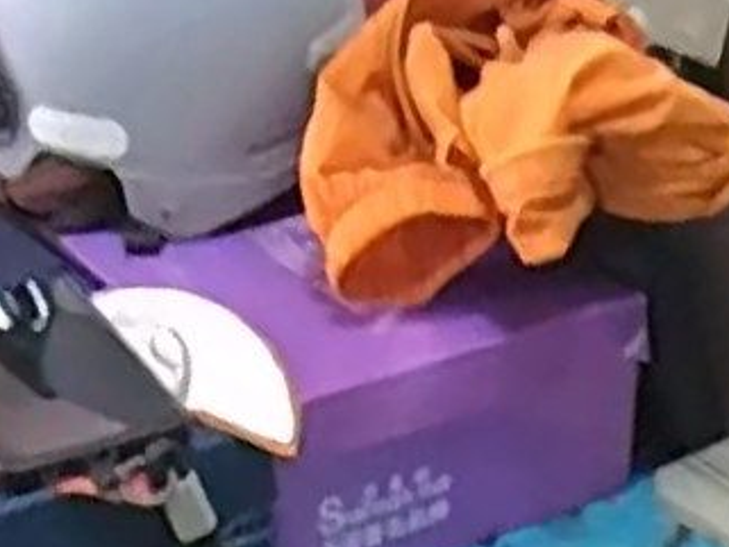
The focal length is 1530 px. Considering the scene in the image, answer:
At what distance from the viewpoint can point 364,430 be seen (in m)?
0.68

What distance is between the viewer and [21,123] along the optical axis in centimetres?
79.5

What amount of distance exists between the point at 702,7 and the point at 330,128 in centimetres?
33.8

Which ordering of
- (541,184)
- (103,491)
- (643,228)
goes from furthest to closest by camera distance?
(643,228)
(541,184)
(103,491)

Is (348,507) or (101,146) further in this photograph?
(101,146)

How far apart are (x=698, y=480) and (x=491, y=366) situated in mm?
134

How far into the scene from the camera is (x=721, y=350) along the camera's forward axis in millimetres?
769

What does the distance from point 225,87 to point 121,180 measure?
73mm

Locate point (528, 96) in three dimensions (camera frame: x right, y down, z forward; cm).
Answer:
(7.0, -7.6, 66.5)

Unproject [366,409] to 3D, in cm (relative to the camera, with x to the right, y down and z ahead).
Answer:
(0.1, 6.1, 67.9)

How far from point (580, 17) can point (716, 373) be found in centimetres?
19.0

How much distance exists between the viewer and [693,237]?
73.5 centimetres

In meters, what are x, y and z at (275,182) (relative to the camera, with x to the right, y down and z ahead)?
(-0.046, -0.047, 0.798)

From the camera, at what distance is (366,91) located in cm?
76.5

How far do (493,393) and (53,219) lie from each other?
274mm

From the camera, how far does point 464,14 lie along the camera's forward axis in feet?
2.55

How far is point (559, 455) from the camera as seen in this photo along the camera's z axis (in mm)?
749

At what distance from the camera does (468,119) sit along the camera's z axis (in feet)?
2.27

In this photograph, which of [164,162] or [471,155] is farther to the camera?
[164,162]

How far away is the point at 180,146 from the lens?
793 mm

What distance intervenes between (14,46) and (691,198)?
35.0 centimetres

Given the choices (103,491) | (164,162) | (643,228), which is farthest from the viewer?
(164,162)
